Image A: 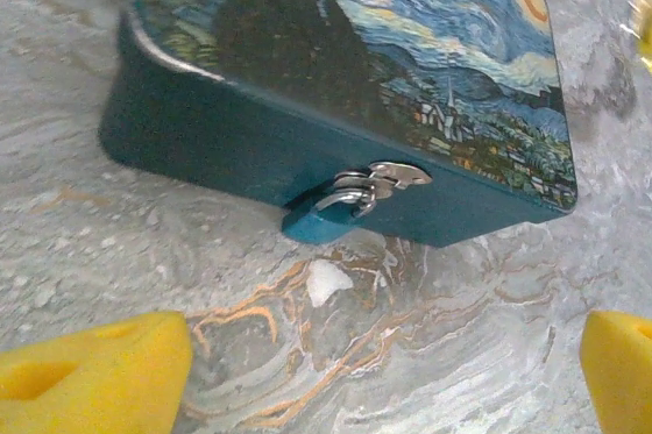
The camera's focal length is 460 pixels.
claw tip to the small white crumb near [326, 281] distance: 101 mm
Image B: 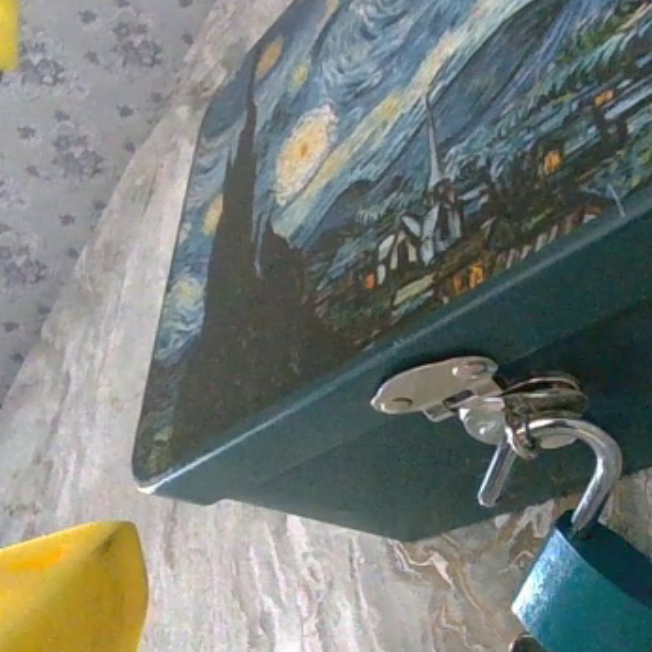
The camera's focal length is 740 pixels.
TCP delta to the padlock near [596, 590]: 32 mm right; 31 mm down; 20 mm forward
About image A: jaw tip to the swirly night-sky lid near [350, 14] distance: 96 mm
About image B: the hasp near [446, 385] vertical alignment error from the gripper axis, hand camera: 12 mm up
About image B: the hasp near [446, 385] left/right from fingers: 5 mm right
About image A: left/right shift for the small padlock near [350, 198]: 10 mm left
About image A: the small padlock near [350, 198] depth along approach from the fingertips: 72 mm
